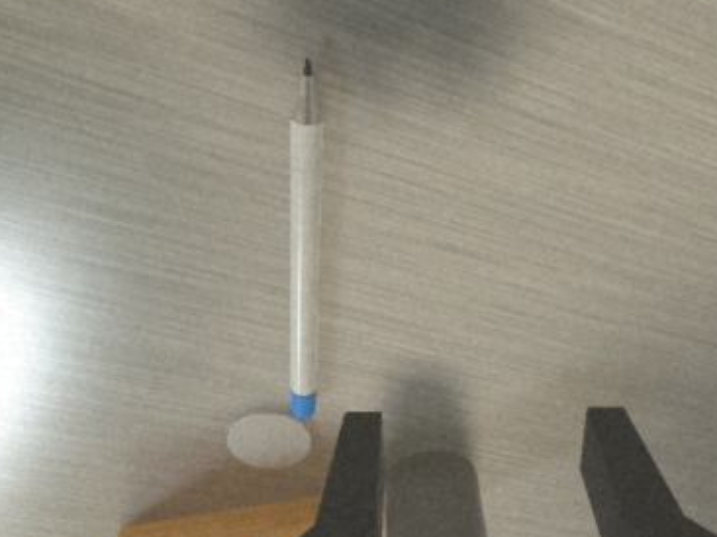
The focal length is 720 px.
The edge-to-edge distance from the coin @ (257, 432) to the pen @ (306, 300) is 0.5 centimeters.
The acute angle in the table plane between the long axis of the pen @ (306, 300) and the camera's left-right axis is 87°.
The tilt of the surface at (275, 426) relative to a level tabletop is 1°.
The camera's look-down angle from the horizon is 55°.
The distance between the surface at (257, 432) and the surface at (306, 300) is 5.7 centimeters.
